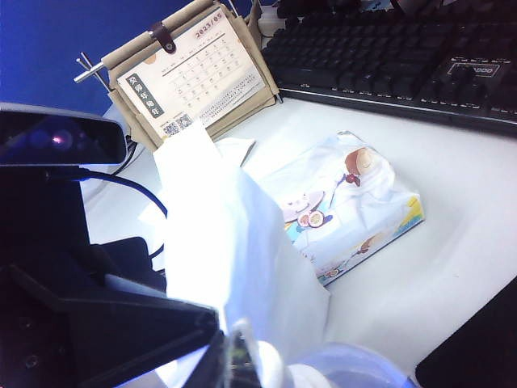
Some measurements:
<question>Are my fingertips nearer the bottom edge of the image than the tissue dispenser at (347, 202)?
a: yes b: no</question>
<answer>a</answer>
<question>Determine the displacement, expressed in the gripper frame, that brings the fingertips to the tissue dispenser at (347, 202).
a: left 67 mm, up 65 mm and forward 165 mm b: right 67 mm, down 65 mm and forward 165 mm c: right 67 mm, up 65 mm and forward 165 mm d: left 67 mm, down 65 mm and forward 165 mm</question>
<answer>b</answer>
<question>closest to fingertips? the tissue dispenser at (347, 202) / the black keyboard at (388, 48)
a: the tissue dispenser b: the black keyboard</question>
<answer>a</answer>
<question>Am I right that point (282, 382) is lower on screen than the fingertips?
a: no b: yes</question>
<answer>b</answer>
